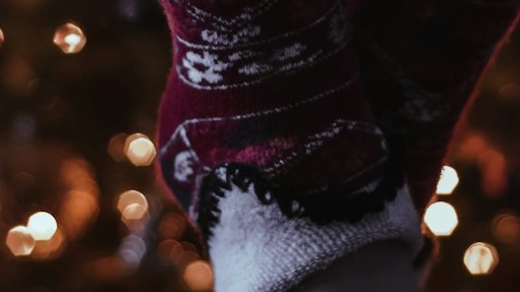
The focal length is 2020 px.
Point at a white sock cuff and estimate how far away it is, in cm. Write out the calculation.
Location: (288, 250)
Edge pixels: (215, 274), (415, 211)
Size in the image = sqrt((415 - 215)**2 + (274 - 211)**2) = 210 px
Real size ~ 8.3 cm
Distance = focal length * real size / size in the image = 2020 * 8.3 / 210 = 79.8 cm
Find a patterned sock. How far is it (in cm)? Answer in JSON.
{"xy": [258, 20], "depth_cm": 84.6}
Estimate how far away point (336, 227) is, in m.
0.790
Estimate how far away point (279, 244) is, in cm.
78.9
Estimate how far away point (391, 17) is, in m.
0.916
